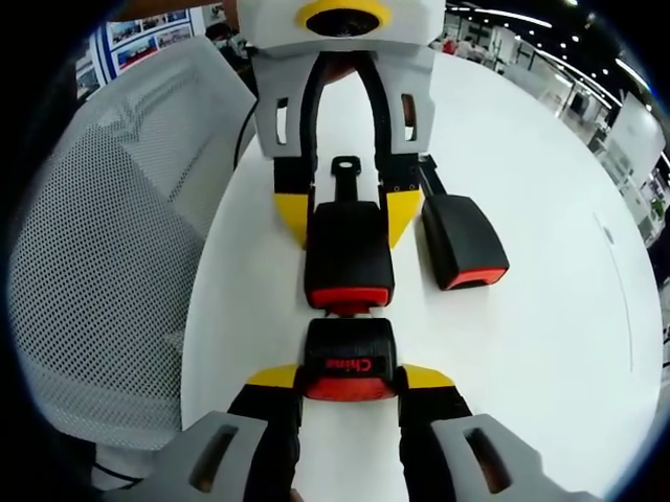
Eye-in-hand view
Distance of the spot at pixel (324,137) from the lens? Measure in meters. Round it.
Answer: It's roughly 0.24 m from the lens.
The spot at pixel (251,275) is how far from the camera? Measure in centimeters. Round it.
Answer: Estimated at 16 cm.
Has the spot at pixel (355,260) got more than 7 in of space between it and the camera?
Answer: No
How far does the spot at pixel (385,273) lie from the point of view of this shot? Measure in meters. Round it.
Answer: The camera is 0.13 m from the spot at pixel (385,273).
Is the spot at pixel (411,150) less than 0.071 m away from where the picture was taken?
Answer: No
